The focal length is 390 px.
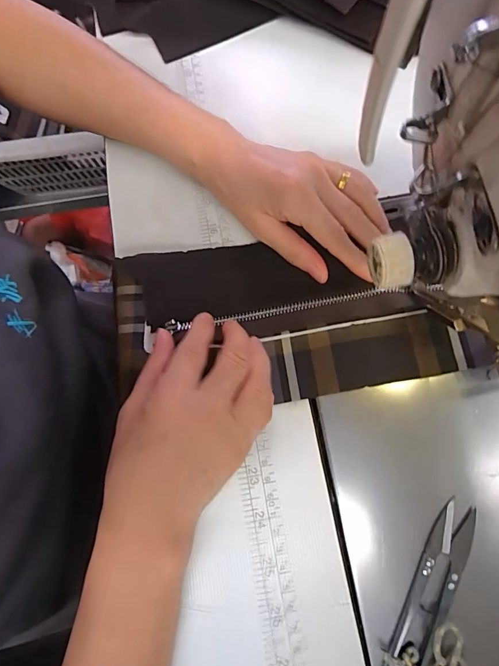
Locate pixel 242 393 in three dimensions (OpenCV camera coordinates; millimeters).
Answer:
(-4, 34, 221)

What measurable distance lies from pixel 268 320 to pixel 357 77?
0.24m

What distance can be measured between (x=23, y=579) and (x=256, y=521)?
135 mm

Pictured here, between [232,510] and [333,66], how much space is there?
364 mm

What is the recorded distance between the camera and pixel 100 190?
605 millimetres

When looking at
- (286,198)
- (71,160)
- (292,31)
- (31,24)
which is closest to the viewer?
(286,198)

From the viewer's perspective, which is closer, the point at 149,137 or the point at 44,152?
the point at 149,137

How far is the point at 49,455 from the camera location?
0.24m

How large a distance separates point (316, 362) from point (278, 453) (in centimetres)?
6.4

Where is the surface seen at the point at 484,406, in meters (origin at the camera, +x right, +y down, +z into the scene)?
(0.202, 0.063, 0.328)

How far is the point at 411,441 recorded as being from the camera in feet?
1.20

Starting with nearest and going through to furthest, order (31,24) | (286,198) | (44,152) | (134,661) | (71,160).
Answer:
(134,661), (286,198), (31,24), (44,152), (71,160)

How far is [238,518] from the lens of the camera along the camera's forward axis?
243 mm

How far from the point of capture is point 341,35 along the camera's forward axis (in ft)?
1.06

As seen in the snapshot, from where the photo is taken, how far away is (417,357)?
25.7cm

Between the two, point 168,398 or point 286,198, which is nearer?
point 168,398

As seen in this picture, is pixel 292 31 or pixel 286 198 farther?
pixel 292 31

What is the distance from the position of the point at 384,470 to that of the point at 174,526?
23.6 centimetres

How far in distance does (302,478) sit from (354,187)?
19.3 cm

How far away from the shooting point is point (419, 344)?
25.9 cm

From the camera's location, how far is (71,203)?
62.4 cm

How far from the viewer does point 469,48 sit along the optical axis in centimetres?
9.3

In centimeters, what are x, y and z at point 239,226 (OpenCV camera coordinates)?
(-0.7, -8.0, 29.3)
